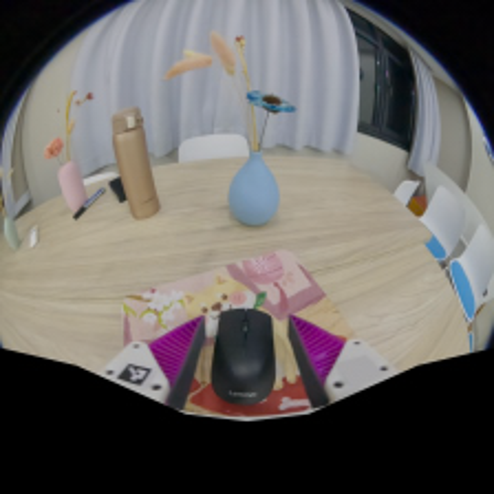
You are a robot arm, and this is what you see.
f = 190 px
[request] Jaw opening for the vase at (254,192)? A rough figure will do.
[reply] 3 in
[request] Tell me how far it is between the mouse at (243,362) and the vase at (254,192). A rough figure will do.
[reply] 9 in
